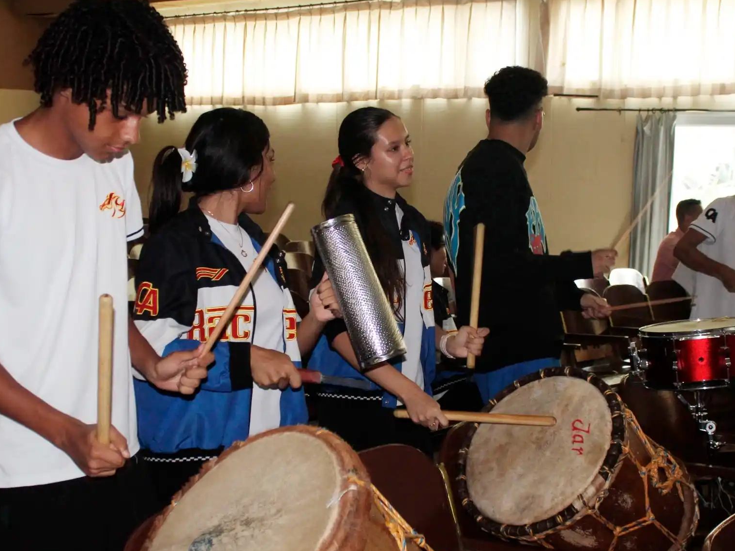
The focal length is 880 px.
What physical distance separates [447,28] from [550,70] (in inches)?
40.3

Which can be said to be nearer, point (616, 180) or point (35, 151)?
point (35, 151)

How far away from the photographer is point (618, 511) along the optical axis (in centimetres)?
204

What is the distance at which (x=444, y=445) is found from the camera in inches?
90.7

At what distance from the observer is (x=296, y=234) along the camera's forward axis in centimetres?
890

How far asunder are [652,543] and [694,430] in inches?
43.5

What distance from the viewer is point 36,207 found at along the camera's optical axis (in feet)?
4.95

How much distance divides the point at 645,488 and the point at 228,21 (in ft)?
25.6

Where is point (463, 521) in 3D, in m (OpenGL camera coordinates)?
(0.24, -0.62, -2.22)

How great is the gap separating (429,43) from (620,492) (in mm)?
6357

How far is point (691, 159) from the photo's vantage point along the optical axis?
7.22 m

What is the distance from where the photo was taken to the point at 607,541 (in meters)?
2.04

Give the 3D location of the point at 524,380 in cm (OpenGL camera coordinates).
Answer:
(42, -28, -238)

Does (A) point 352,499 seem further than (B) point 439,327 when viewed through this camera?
No

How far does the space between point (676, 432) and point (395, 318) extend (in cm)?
133

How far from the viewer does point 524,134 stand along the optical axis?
2987 millimetres

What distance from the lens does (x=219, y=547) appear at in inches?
48.7

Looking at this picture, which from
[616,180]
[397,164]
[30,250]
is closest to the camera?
[30,250]

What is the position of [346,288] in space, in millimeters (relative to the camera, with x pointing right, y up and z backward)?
(-48, -30, -2027)

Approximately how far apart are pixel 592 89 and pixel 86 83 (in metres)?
6.35

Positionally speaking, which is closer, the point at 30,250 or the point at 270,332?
the point at 30,250

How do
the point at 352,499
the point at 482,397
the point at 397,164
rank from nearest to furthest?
the point at 352,499 < the point at 397,164 < the point at 482,397

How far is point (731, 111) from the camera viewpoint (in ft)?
22.7
